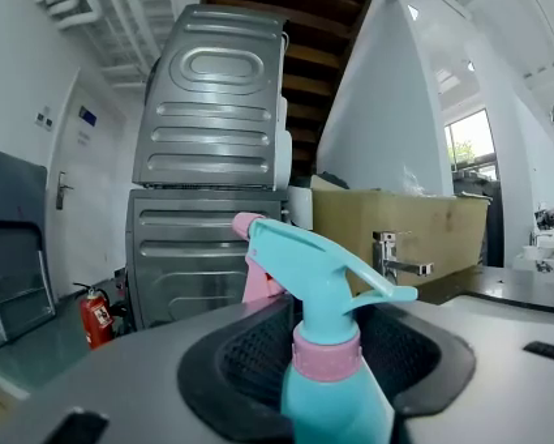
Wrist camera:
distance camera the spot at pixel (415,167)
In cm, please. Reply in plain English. The range from the camera to the spot at pixel (415,167) is 91 centimeters.
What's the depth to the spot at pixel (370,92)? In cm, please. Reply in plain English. The distance from the camera to the spot at pixel (370,92) is 125 centimeters.
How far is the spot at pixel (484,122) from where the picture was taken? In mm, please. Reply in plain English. The estimated depth of the spot at pixel (484,122) from the camera is 1821 millimeters.
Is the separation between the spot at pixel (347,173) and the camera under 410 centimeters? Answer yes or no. yes
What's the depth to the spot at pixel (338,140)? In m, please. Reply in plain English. The camera sees the spot at pixel (338,140) at a depth of 1.86 meters.
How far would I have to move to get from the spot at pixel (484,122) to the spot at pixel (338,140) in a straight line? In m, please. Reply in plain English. The spot at pixel (484,122) and the spot at pixel (338,140) sit about 2.75 meters from each other.
